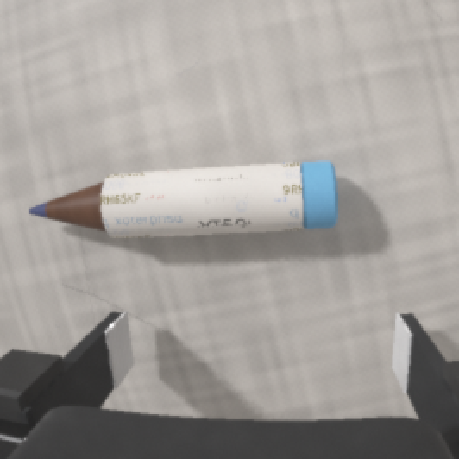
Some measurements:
end effector lateral offset to the marker (inches; use signs: + is left) = +0.5
lateral and vertical gripper move to the spot at pixel 354,273 (inches; positive means left and down) = (-1.1, -0.7)
offset from gripper axis to the spot at pixel 416,197 (inches; count left and down as positive) = (-1.9, -1.6)
forward distance from fingertips along the tool axis to the spot at pixel 416,197 (inches) = 0.5
